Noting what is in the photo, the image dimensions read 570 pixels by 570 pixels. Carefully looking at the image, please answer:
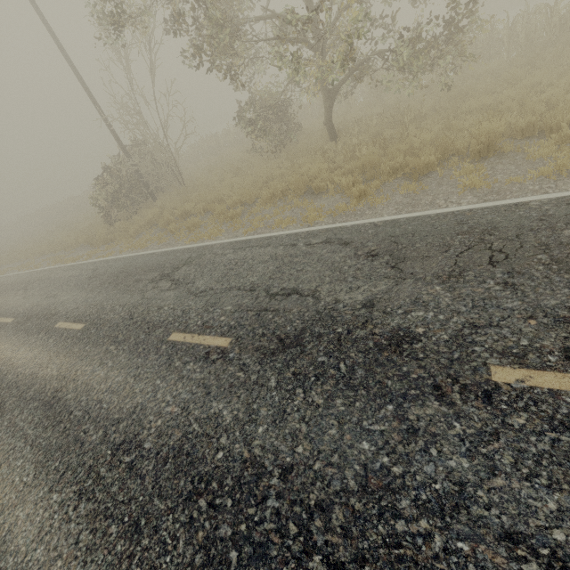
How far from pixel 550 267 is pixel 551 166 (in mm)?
3236

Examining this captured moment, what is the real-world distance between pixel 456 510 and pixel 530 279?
2.80 m

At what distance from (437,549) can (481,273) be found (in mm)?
3126

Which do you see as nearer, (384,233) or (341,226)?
(384,233)

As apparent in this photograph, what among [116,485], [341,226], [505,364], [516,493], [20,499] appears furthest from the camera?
[341,226]

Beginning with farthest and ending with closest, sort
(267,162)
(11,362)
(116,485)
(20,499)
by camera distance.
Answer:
(267,162) > (11,362) > (20,499) > (116,485)

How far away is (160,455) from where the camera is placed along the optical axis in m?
3.56

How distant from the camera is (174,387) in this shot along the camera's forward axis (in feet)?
14.3

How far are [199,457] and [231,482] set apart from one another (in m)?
0.55

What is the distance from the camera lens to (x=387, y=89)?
1027 centimetres

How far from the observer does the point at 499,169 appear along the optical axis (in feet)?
20.2

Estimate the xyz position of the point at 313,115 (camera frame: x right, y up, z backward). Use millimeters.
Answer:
(2044, 11981, -20125)

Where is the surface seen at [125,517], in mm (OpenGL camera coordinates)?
(-1769, -2578, -3154)

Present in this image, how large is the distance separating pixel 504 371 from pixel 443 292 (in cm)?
128

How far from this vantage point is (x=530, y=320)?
3094 millimetres

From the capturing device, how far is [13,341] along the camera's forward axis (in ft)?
27.3

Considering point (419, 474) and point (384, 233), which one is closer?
point (419, 474)

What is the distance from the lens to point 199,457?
334 centimetres

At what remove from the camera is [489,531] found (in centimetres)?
204

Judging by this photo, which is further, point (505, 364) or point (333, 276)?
point (333, 276)

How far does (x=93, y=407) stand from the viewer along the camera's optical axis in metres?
4.74

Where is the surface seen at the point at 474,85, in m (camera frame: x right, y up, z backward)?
(7.24, 7.65, -10.90)

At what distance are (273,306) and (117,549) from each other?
3.46 metres
